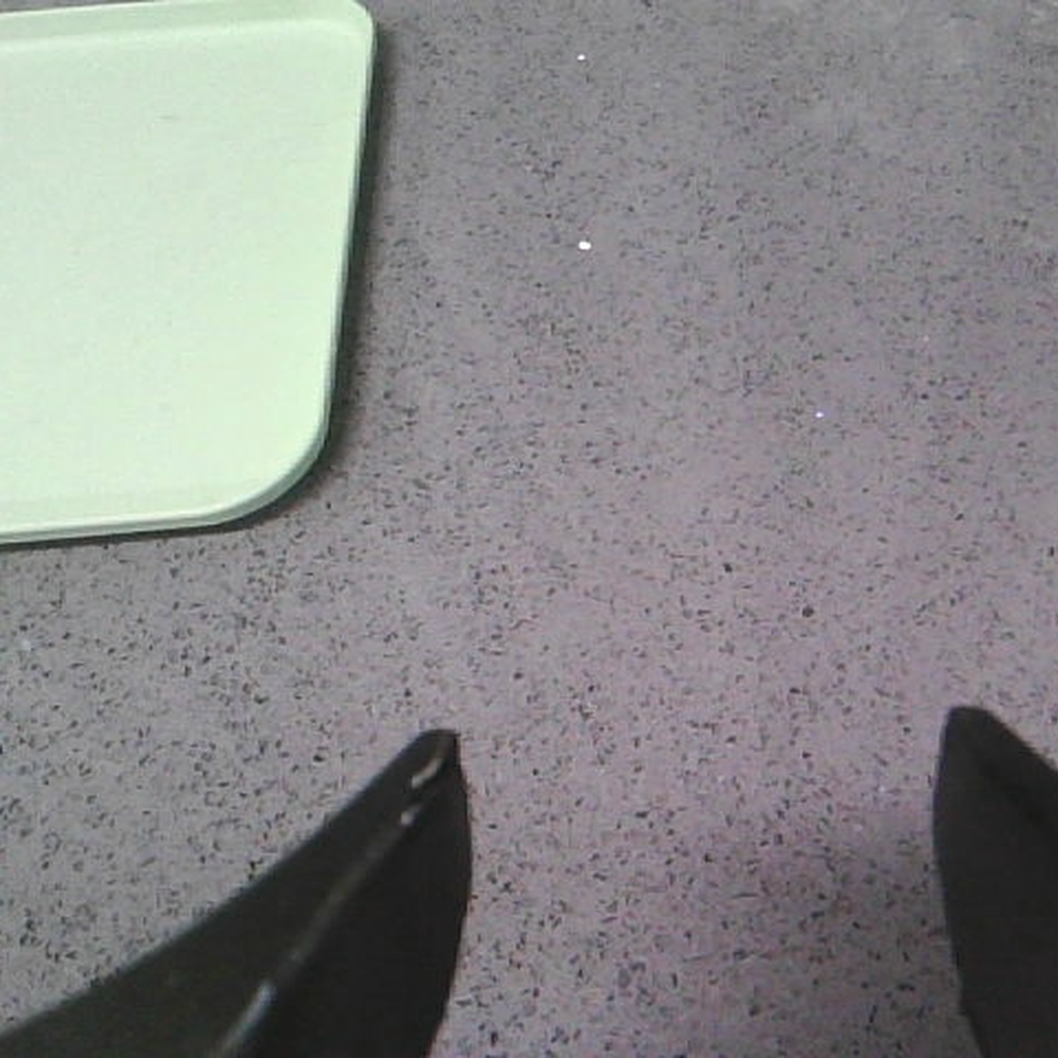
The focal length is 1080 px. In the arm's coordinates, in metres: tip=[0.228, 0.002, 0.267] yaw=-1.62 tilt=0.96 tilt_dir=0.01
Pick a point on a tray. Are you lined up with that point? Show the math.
Tray: pixel (179, 137)
Where the gripper would land if it went straight down: (787, 1039)
Error right in the image ≈ -0.217 m
Error up in the image ≈ 0.321 m
Image right, in the arm's axes = (cos(yaw), sin(yaw)) = (cos(-1.62), sin(-1.62)) = (-0.049, -0.999)
Image up, in the arm's axes = (-sin(yaw), cos(yaw)) = (0.999, -0.049)
Move = error right × image right + error up × image up = -0.217 × (-0.049, -0.999) + 0.321 × (0.999, -0.049) = (0.331, 0.201) m
New position = tip + move = (0.228, 0.002) + (0.331, 0.201) = (0.559, 0.203) m
Length of the move = √(0.331² + 0.201²) = 0.387 m
Lined up (within 0.02 m)? 0.387 ≥ 0.02, so no
